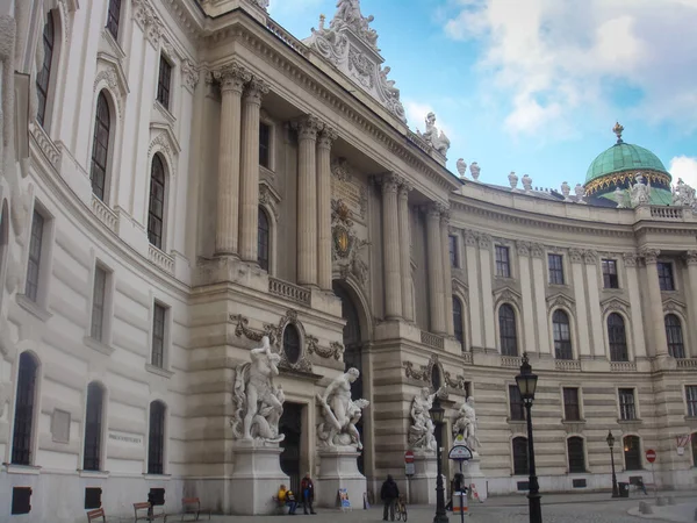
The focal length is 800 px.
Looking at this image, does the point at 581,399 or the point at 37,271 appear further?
the point at 581,399

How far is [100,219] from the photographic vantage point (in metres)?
21.0

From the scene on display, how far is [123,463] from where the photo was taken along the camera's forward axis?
22141mm

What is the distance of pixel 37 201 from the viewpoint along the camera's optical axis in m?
16.7

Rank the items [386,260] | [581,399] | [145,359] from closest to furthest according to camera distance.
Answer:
[145,359] < [386,260] < [581,399]

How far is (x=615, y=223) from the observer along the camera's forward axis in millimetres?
54594

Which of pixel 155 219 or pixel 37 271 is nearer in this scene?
pixel 37 271

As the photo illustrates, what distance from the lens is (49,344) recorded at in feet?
57.2

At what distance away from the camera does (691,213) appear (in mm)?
56094

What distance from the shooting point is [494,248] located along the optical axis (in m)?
51.3

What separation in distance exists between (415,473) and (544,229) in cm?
2351

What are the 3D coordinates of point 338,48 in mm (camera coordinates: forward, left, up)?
(38344, 476, 10278)

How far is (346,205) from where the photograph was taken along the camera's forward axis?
3788 cm

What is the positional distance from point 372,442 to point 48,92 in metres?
22.8

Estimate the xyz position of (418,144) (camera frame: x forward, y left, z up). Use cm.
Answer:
(4331, -383, 636)

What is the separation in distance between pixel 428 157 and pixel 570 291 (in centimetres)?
1662

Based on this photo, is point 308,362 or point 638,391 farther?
point 638,391

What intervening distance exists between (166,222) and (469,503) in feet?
64.9

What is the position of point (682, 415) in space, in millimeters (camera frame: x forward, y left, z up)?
(51250, -21523, -9919)

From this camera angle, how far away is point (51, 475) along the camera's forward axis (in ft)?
56.7

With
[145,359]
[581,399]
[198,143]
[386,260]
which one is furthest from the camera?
[581,399]

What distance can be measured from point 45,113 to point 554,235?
41.0 meters

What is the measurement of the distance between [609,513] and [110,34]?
23.3 metres
